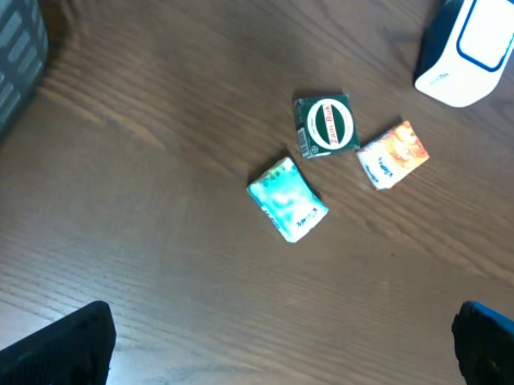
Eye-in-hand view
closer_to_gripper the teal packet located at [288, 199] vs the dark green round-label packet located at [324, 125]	teal packet
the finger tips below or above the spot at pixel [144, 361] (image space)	above
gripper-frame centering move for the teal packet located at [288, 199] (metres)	right 0.008 / down 0.088
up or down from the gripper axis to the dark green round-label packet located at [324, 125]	down
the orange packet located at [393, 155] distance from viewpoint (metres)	0.414
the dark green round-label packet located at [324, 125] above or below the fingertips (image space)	above
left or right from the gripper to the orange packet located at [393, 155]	right
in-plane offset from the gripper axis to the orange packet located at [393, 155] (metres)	right 0.131 / down 0.066
